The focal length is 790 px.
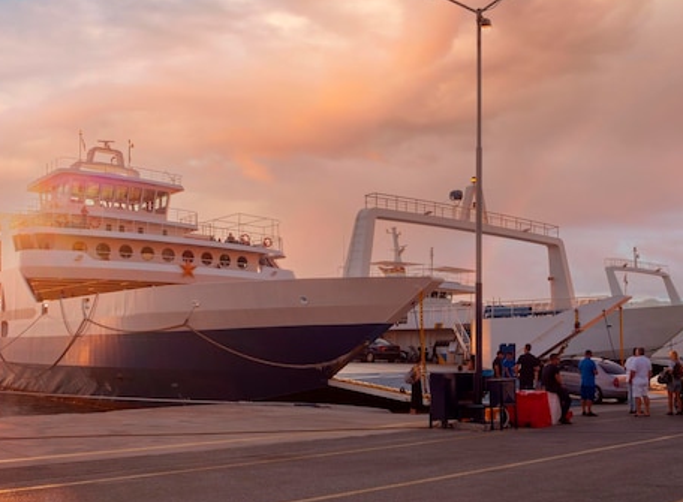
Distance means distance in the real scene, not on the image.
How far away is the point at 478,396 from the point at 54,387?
18687mm

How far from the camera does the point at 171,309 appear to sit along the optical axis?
22.1 metres

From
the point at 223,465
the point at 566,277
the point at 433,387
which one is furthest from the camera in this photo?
the point at 566,277

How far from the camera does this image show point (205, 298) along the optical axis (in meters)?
21.5

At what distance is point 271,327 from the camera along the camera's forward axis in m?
20.9

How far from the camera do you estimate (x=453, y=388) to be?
14.9m

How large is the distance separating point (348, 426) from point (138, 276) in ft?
46.6

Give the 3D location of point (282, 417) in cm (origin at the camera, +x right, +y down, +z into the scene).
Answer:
(-131, 368, 1726)

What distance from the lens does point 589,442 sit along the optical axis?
40.4 feet

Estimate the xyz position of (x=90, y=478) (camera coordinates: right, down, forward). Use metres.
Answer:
(-2.88, 2.62, 8.97)

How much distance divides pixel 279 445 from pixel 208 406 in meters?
8.64

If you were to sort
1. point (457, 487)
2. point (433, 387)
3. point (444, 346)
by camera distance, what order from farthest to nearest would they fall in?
1. point (444, 346)
2. point (433, 387)
3. point (457, 487)

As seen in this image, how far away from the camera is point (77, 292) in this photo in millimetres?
29880

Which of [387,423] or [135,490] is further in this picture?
[387,423]

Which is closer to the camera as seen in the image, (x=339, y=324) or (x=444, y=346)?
(x=339, y=324)

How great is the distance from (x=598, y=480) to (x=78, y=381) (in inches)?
850

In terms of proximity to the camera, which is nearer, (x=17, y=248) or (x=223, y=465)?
(x=223, y=465)

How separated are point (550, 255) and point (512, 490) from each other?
34.8 meters

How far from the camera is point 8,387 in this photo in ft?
106

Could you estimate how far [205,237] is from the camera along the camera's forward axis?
3146cm

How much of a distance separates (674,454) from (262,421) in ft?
27.7

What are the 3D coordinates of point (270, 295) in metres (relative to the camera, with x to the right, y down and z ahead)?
(-1.88, 1.19, 20.76)

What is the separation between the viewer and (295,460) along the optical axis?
412 inches
